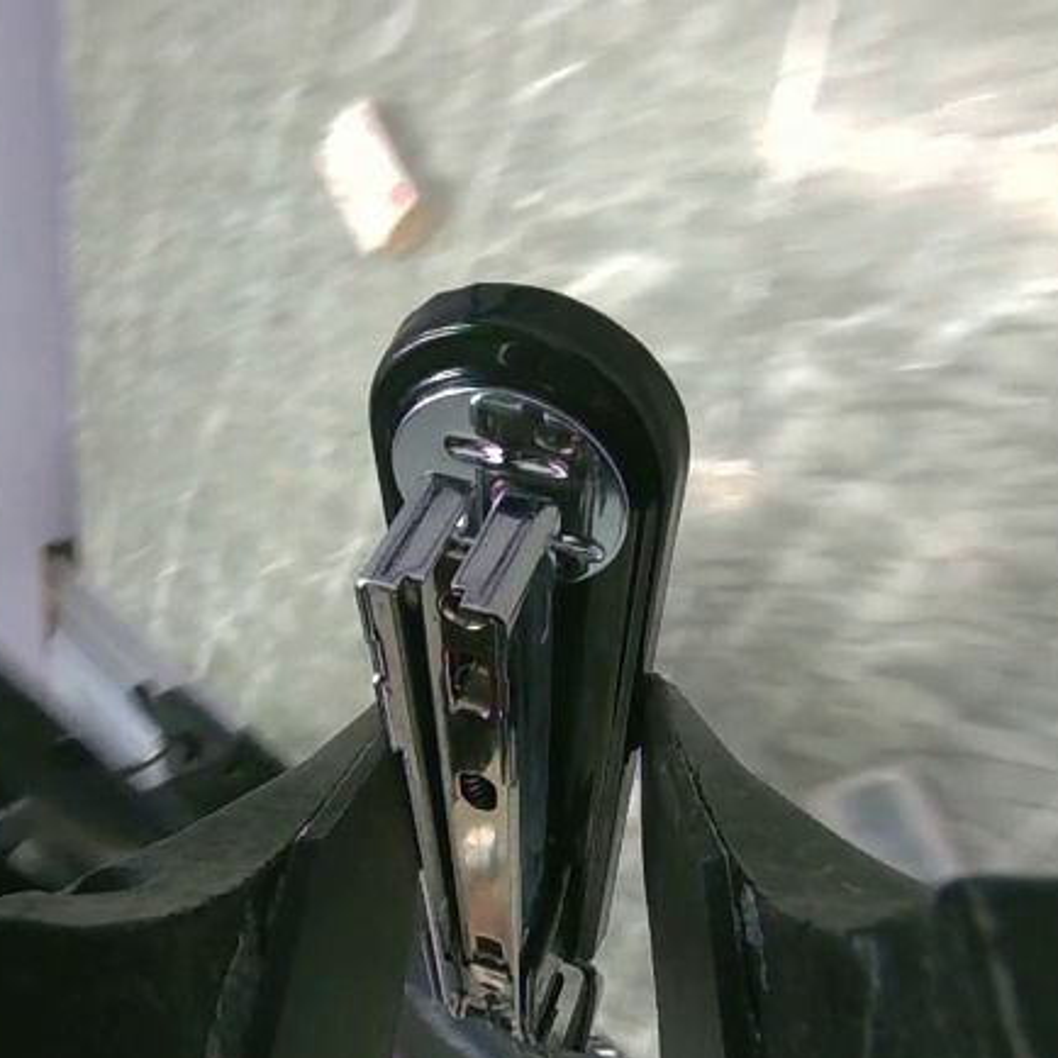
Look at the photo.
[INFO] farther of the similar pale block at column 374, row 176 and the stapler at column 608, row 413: The similar pale block.
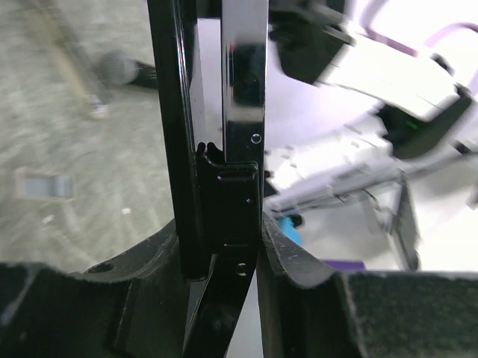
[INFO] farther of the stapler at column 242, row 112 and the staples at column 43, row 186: The staples.
